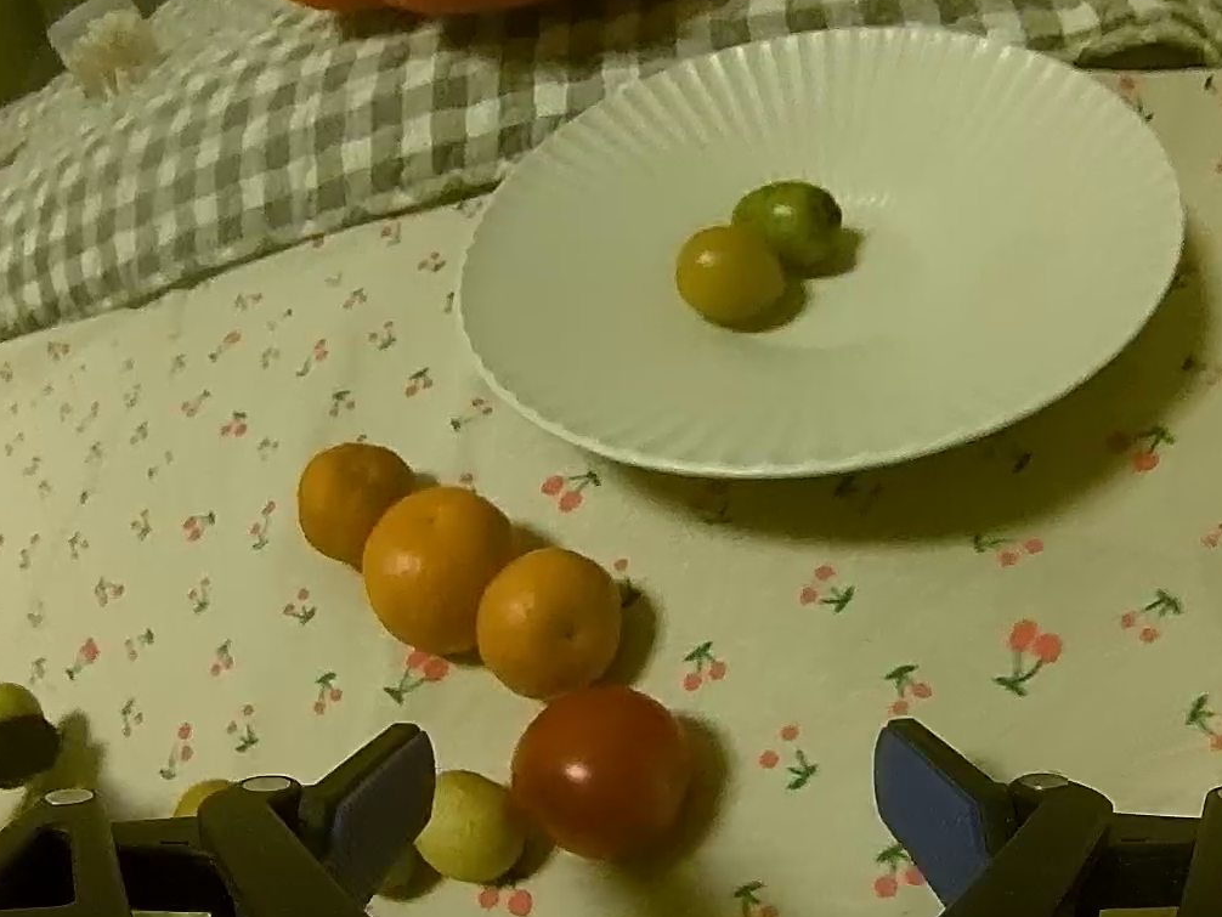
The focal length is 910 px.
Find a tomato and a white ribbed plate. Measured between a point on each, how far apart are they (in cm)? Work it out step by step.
Tomato: at (601, 770), depth ~ 17.7 cm
White ribbed plate: at (996, 287), depth ~ 23.9 cm
Gap across the image ~ 15.8 cm
Depth gap = 23.9 - 17.7 = 6.2 cm
Straight-line distance = sqrt(gap across the image**2 + depth gap**2) = sqrt(15.8**2 + 6.2**2) = 17.0 cm
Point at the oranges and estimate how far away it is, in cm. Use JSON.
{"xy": [437, 566], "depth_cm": 21.7}
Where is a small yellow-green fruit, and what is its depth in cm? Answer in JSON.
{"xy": [474, 839], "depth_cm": 18.5}
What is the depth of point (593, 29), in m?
0.346
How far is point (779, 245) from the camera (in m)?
0.266
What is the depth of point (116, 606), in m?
0.291
